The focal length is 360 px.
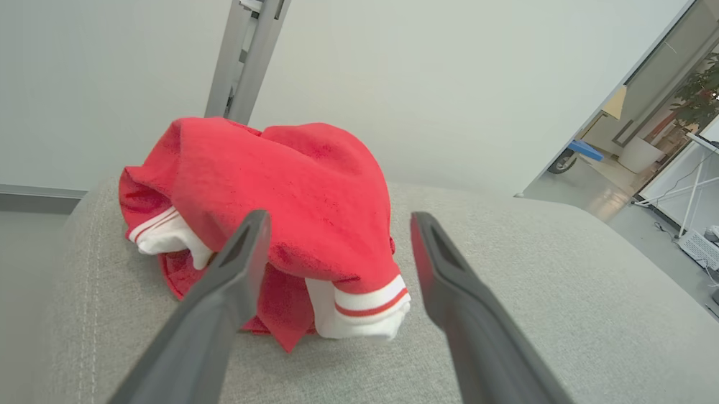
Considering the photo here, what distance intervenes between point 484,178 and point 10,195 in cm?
114.1

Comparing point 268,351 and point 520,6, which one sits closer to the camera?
point 268,351

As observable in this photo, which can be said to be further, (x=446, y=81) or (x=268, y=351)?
(x=446, y=81)

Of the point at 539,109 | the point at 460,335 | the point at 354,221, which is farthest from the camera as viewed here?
the point at 539,109

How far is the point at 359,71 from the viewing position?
0.669 m

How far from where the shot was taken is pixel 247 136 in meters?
0.213

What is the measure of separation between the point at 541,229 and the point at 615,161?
14.127ft

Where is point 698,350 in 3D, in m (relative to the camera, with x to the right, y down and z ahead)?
(0.518, 0.227, 0.561)

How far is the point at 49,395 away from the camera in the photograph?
0.201 meters

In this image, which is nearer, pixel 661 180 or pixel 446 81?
pixel 446 81

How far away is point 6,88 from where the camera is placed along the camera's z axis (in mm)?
439

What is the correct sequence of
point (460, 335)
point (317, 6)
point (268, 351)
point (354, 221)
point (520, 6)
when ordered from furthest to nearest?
1. point (520, 6)
2. point (317, 6)
3. point (268, 351)
4. point (354, 221)
5. point (460, 335)

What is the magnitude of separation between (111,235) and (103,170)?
0.407 metres

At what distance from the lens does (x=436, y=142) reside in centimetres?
89.4

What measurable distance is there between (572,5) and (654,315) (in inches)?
24.74

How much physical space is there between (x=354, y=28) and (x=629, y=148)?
4.546 metres

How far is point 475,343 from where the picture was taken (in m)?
0.070

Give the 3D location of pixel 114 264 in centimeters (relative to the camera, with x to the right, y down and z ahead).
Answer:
(-18.7, 4.8, 25.2)

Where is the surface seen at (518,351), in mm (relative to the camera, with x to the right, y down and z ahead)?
(29, 27, 67)

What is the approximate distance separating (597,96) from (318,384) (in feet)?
3.767

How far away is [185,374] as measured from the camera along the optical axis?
0.060 meters

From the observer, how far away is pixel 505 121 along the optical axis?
37.13 inches

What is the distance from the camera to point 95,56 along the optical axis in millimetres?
465
